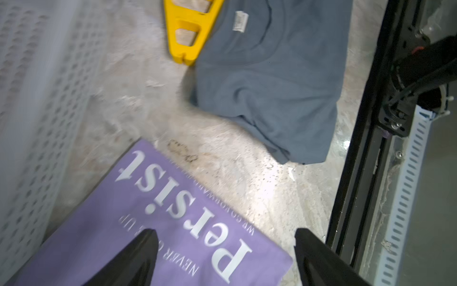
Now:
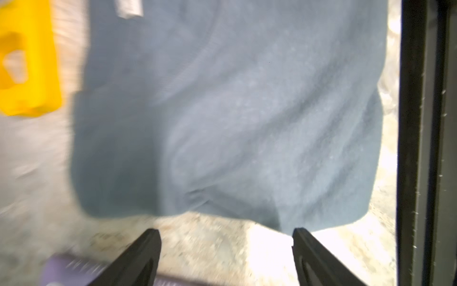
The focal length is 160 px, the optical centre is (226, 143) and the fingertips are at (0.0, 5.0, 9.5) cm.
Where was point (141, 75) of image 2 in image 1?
[236, 58]
